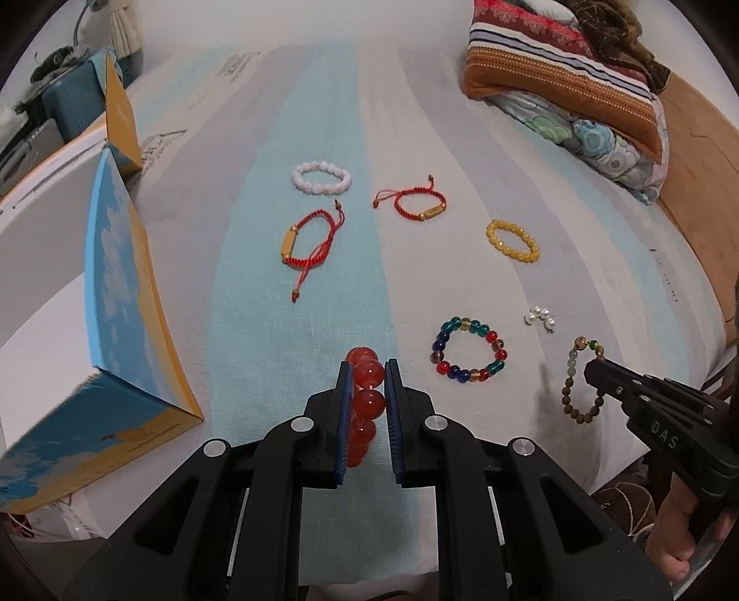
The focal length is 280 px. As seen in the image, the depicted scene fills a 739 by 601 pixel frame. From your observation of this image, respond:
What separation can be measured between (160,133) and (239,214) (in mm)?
377

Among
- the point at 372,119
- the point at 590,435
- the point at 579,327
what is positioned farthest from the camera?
the point at 372,119

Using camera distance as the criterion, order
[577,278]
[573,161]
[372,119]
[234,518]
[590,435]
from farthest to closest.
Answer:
[573,161]
[372,119]
[577,278]
[590,435]
[234,518]

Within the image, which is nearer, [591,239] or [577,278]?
[577,278]

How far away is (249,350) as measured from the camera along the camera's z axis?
200 millimetres

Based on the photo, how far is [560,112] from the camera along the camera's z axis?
0.540 m

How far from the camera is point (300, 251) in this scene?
24.8 cm

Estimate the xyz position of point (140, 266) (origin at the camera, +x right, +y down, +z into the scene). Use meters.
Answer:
(-0.193, -0.032, 0.183)

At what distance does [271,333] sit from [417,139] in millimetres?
394

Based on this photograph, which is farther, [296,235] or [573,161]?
[573,161]

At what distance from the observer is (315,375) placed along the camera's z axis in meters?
0.199

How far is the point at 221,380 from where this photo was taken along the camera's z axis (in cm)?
18.6

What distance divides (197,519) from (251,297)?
19.7 centimetres

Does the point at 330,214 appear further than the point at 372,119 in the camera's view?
No

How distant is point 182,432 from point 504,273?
0.326m

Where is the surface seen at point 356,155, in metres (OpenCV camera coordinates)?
(-0.015, -0.206, 0.355)

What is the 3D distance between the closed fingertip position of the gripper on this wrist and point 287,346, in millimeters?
96

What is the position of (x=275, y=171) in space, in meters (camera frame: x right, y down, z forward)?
(-0.114, -0.165, 0.313)

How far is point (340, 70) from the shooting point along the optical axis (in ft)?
1.949

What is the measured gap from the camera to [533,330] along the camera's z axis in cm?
24.5

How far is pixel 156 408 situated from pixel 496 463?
0.156 metres

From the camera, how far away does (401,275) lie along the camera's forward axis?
25.1 cm

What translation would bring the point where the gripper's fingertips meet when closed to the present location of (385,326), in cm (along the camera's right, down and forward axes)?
(1.5, -1.7, 9.5)

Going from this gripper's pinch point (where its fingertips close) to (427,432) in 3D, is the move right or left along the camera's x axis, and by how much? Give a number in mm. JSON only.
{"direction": "right", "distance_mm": 17}

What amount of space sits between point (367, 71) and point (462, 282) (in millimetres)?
735

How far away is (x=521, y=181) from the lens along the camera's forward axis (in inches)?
15.63

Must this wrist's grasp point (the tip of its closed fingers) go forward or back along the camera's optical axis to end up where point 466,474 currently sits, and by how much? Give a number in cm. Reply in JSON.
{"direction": "back", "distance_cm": 7.5}
